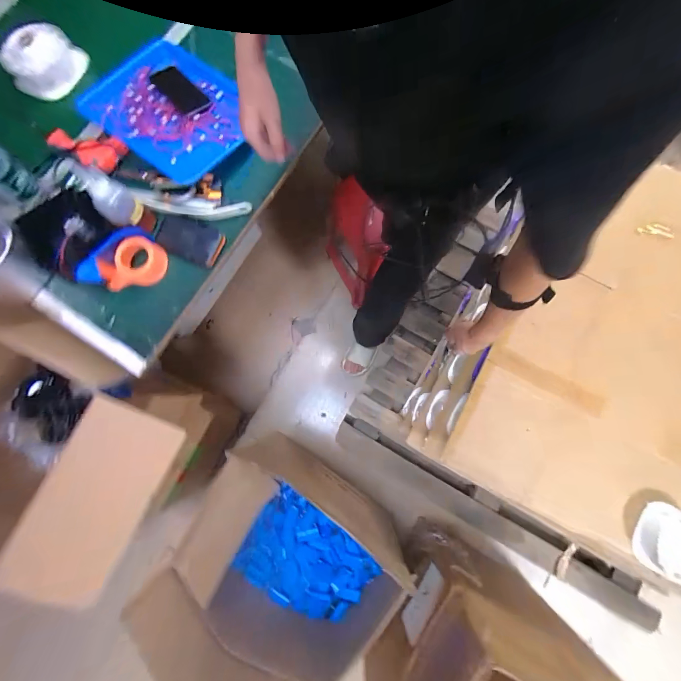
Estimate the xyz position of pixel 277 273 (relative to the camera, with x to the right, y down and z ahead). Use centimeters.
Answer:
(-25.3, -27.0, 128.8)

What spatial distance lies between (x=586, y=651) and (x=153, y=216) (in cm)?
142.8

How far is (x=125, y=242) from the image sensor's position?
579 mm

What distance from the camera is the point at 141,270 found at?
60.6cm

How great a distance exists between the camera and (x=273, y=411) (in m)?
1.247

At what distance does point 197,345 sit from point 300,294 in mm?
439

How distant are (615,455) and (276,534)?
0.913 metres

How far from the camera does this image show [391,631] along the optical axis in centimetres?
85.5

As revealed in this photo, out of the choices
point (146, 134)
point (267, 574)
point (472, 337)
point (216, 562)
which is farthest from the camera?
point (267, 574)

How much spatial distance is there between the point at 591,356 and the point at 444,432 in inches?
15.58

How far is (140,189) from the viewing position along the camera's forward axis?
597 millimetres

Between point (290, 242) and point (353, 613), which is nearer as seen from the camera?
point (353, 613)

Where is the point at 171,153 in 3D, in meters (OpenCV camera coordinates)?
(-0.332, -0.368, 0.630)

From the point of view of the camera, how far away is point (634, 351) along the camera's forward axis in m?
0.754

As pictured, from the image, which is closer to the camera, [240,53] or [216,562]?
[240,53]

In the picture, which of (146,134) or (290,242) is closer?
(146,134)

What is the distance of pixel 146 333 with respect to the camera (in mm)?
603

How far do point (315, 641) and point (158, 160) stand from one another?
131.8 cm

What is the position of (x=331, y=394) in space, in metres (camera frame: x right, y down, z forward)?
(-0.035, 0.218, 1.282)

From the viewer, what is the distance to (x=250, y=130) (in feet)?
1.546

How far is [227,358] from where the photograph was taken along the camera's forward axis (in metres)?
1.271

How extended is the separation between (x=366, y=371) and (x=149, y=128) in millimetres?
983

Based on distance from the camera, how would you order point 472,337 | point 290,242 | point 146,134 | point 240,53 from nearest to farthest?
point 240,53 → point 472,337 → point 146,134 → point 290,242
